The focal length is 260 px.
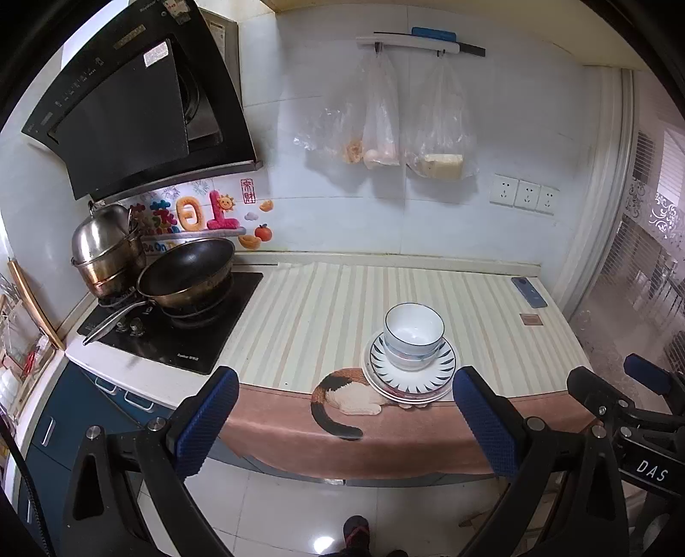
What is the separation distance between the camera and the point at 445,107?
472 millimetres

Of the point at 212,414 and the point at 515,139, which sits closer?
the point at 212,414

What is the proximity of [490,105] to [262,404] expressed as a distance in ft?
3.000

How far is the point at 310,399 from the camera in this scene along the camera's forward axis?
1.586 feet

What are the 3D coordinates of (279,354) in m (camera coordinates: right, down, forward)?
(-0.151, 0.144, 0.575)

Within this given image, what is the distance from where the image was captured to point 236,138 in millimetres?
531

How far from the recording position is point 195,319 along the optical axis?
0.615 meters

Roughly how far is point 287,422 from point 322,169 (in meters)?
0.629

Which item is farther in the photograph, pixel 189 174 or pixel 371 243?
pixel 371 243

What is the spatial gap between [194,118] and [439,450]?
0.950 meters

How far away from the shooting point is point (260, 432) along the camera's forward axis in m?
0.431

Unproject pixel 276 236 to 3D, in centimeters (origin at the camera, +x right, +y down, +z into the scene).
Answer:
(-22.3, -17.5, 82.0)

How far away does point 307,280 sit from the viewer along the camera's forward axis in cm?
79.5

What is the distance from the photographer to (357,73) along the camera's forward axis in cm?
46.6

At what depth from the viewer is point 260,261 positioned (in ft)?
2.843

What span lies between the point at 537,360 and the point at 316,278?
2.204ft

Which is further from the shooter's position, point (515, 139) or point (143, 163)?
point (515, 139)

